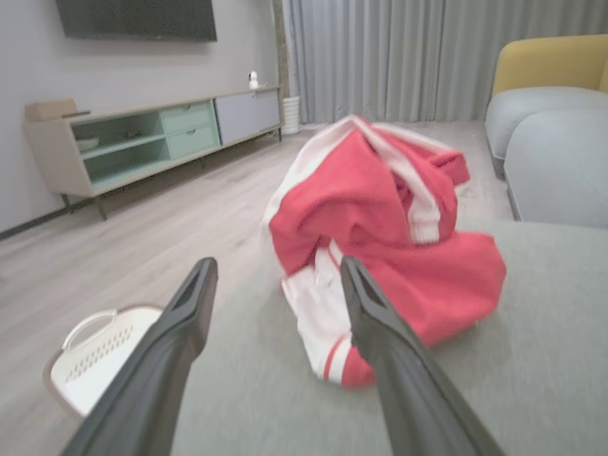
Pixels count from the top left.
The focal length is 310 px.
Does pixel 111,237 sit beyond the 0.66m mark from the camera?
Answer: Yep.
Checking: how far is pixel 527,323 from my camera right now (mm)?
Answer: It's 243mm away.
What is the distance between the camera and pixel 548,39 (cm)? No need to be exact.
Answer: About 222cm.
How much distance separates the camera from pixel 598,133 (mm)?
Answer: Close to 872mm.
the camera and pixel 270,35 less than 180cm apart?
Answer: Nope.
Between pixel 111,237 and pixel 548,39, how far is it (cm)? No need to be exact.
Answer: My estimate is 299cm.
